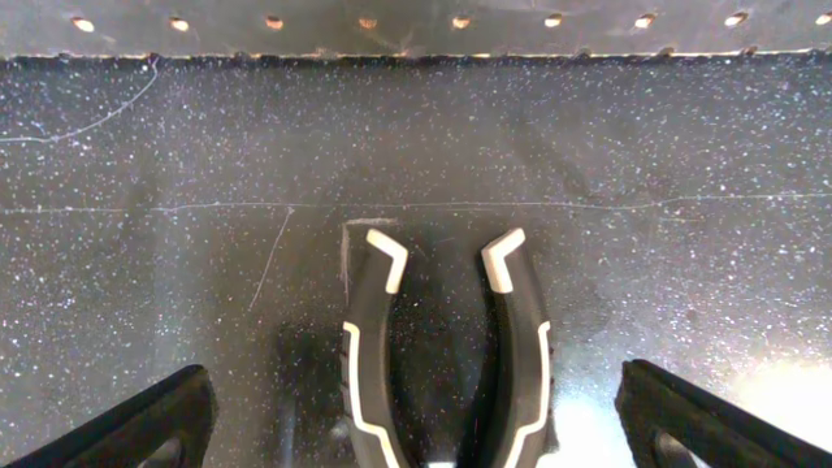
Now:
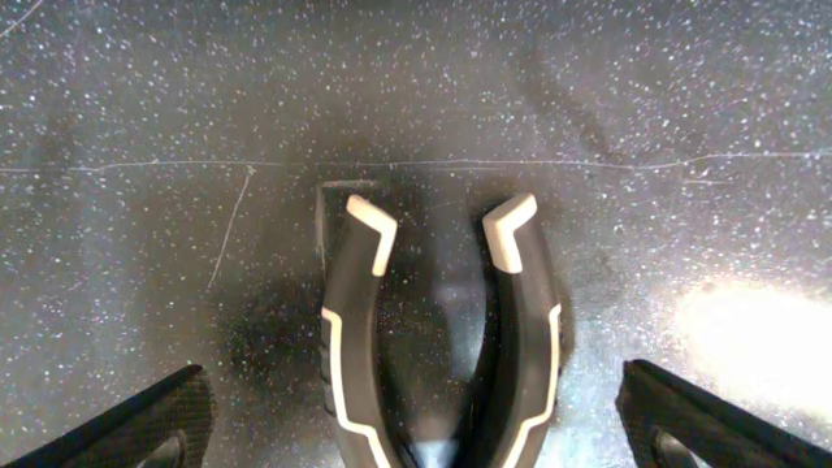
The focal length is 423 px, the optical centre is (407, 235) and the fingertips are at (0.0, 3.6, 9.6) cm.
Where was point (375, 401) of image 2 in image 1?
[386, 405]
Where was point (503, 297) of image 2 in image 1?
[500, 317]
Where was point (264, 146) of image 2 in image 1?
[302, 191]
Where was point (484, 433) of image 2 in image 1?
[486, 446]
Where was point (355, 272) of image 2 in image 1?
[371, 290]
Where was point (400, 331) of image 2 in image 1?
[411, 349]
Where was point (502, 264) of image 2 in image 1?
[495, 285]
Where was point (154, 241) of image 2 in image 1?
[210, 267]
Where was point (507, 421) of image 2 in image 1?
[505, 430]
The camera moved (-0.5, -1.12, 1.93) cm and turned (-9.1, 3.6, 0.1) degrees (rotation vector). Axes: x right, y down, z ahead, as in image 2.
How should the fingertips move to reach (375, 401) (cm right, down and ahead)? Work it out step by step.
Match in image 1: (386, 405)
Lens distortion: small
With the camera's turn undone = (386, 405) rotated by (9.1, -3.6, -0.1) degrees = (361, 332)
Shift in y = 332 - 401 = -69 px
Pixels from centre = 332 - 235 = 97 px
Depth = (focal length · move down - pixels from centre · move ahead) / shift = (423 · (-1.12) - 97 · 1.93) / (-69) = (-473.76 - 187.21) / (-69) = -660.97 / (-69) = 9.6 cm
Right of the camera = (x - centre x) · depth / focal length = (375 - 407) · 9.6 / 423 = -0.7 cm
Down from the camera = (y - centre y) · depth / focal length = (401 - 235) · 9.6 / 423 = 3.8 cm
From the fingertips = (right, down, depth) - fingertips = (-0.7, 3.8, 9.6) - (0.0, 3.6, 9.6) = (-0.7, 0.2, 0.0) cm
If I closed now, would that point be between the fingertips? yes
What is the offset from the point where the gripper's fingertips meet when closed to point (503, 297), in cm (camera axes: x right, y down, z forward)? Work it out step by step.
Match in image 1: (500, 317)
Lens distortion: small
With the camera's turn undone = (500, 317) rotated by (9.1, -3.6, -0.1) degrees = (471, 248)
Shift in y = 248 - 297 = -49 px
Pixels from centre = 248 - 235 = 13 px
Depth = (focal length · move down - pixels from centre · move ahead) / shift = (423 · (-1.12) - 13 · 1.93) / (-49) = (-473.76 - 25.09) / (-49) = -498.85 / (-49) = 10.2 cm
Right of the camera = (x - centre x) · depth / focal length = (503 - 407) · 10.2 / 423 = 2.3 cm
Down from the camera = (y - centre y) · depth / focal length = (297 - 235) · 10.2 / 423 = 1.5 cm
From the fingertips = (right, down, depth) - fingertips = (2.3, 1.5, 10.2) - (0.0, 3.6, 9.6) = (2.3, -2.1, 0.6) cm
If I closed now, would that point be between the fingertips? no
